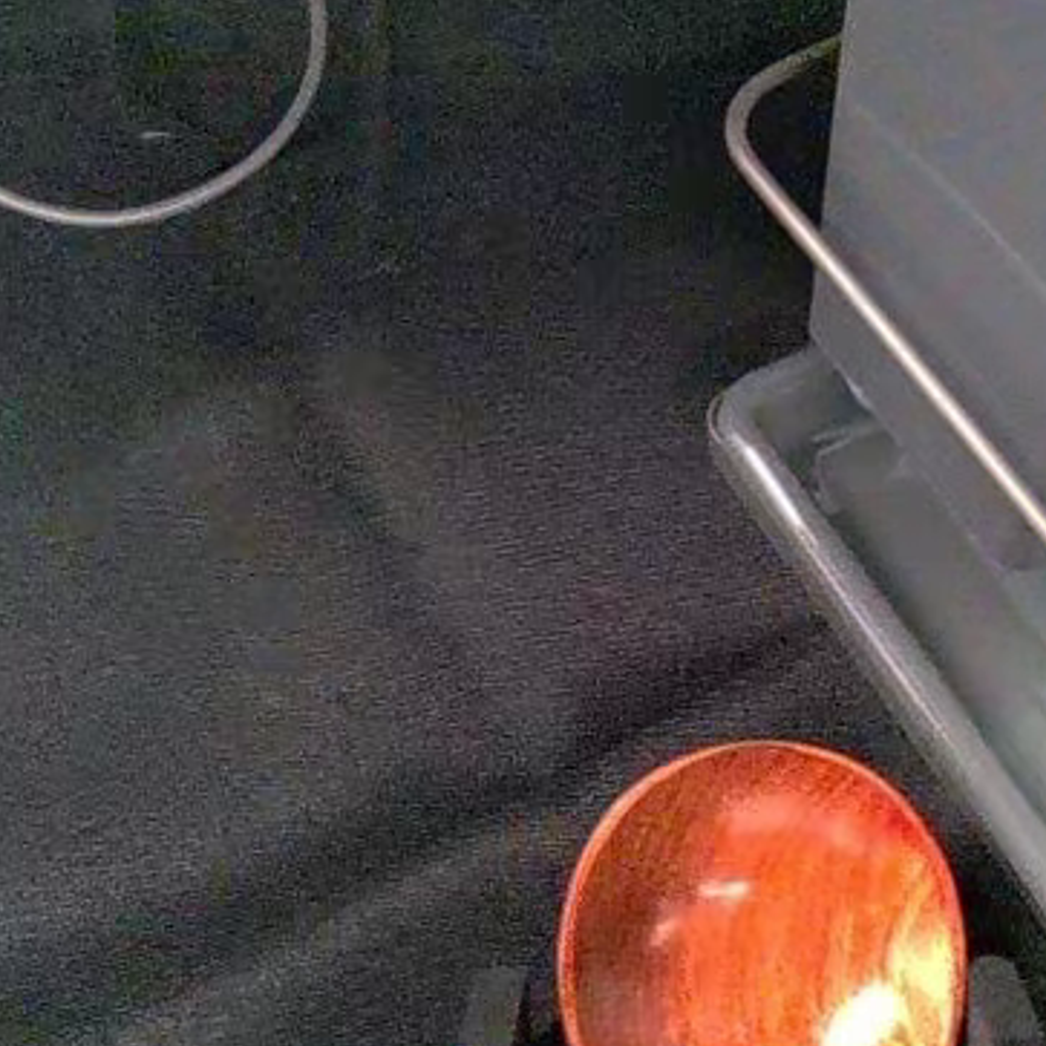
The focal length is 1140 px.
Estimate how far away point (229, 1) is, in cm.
30.1
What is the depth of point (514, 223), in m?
0.265
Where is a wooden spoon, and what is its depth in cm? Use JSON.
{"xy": [762, 935], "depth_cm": 17.4}
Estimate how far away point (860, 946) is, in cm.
16.8
